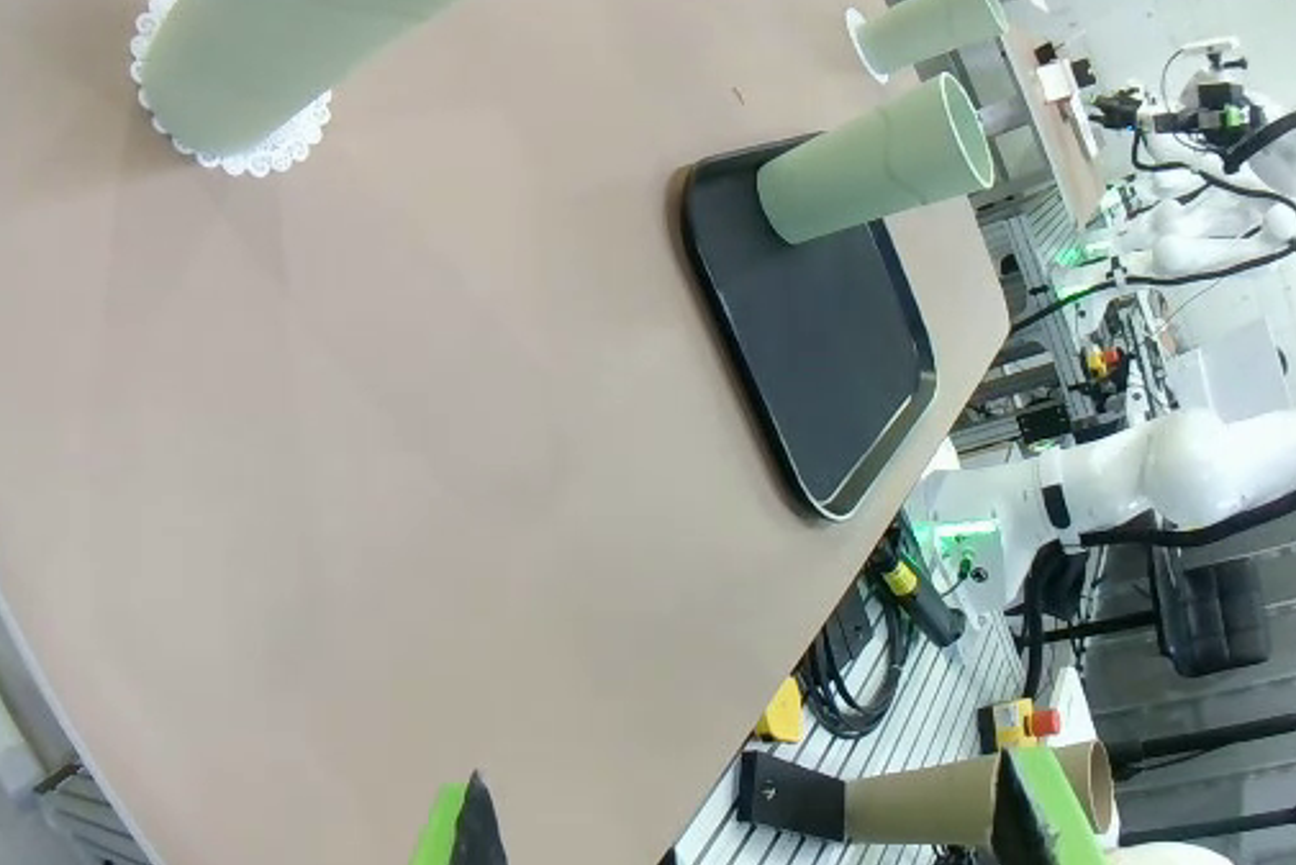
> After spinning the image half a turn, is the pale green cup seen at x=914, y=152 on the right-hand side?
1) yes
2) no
2) no
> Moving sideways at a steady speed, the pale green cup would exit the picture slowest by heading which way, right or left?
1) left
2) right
1) left
